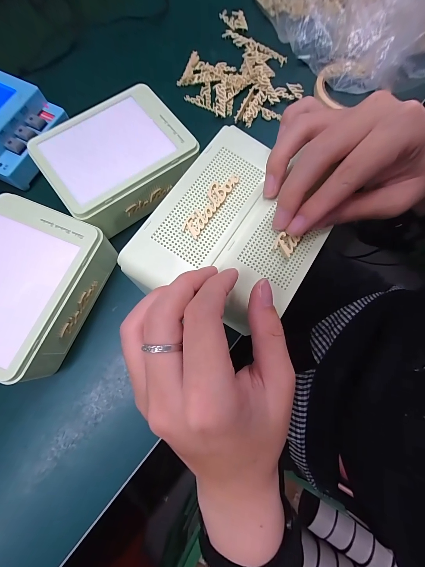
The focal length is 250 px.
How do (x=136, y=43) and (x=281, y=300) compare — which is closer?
(x=281, y=300)

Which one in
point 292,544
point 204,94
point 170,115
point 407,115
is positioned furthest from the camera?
point 204,94

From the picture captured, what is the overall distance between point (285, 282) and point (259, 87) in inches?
12.32

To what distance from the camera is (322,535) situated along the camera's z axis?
0.578 m

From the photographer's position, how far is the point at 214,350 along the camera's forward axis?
0.330 feet

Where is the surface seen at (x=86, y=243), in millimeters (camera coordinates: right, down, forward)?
(-108, -34, 212)

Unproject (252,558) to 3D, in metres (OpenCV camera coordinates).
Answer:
(0.022, 0.150, 0.134)

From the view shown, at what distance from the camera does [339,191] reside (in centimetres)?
13.9

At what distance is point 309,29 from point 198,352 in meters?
0.410

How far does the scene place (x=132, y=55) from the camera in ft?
1.093

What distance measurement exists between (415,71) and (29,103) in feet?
1.443

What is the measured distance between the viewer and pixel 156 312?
0.113 meters

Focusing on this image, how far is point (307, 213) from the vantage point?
147mm

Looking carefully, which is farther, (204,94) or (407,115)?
(204,94)

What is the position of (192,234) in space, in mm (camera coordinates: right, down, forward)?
(-13, -32, 162)

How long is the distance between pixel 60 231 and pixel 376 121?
24.0cm

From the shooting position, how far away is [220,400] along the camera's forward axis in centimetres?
9.7

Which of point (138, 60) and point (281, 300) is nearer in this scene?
point (281, 300)

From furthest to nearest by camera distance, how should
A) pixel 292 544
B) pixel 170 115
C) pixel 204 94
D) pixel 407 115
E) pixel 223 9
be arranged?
1. pixel 223 9
2. pixel 204 94
3. pixel 170 115
4. pixel 292 544
5. pixel 407 115

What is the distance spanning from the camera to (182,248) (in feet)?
0.526

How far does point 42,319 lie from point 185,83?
0.340 m

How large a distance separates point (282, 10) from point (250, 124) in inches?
8.73

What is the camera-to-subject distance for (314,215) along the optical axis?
145 millimetres
